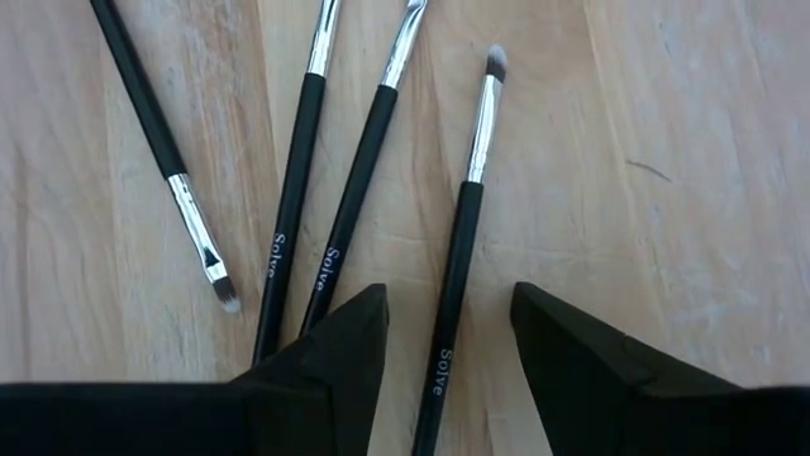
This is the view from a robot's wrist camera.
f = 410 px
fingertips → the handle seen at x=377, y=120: 5.1 cm
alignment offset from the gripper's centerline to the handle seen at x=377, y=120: left 1.8 cm; up 4.4 cm
